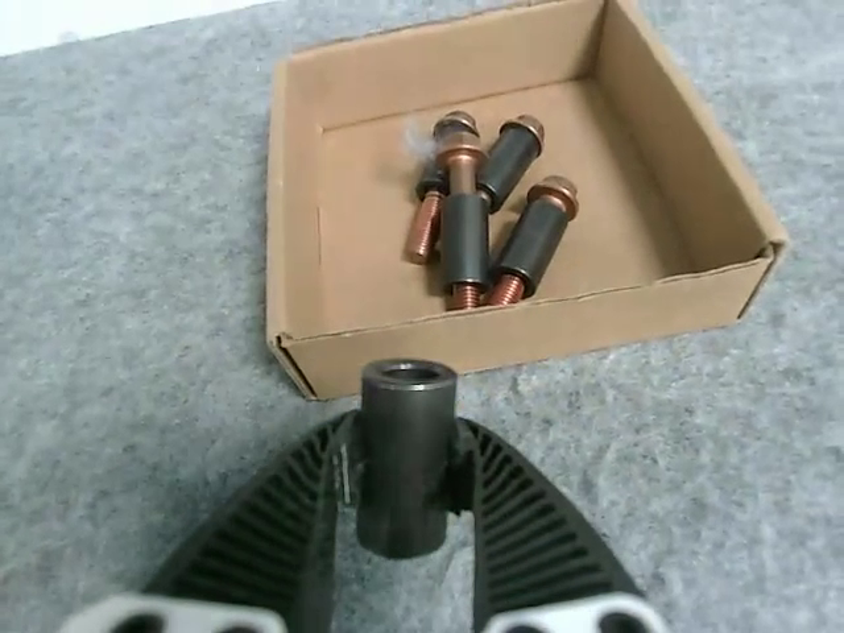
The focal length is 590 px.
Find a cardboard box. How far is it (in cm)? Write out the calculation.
Position in the image: (528, 336)
Edge pixels: (268, 231), (731, 146)
Apparent size = √((731 − 268)² + (231 − 146)²) = 471 px
True size ≈ 16.1 cm
Depth = focal length × true size / apparent size = 590 × 16.1 / 471 = 20.2 cm
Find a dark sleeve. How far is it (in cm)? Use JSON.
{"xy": [406, 455], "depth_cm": 11.7}
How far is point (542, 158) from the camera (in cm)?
26.7
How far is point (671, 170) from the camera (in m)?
0.237
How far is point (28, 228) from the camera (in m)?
0.284
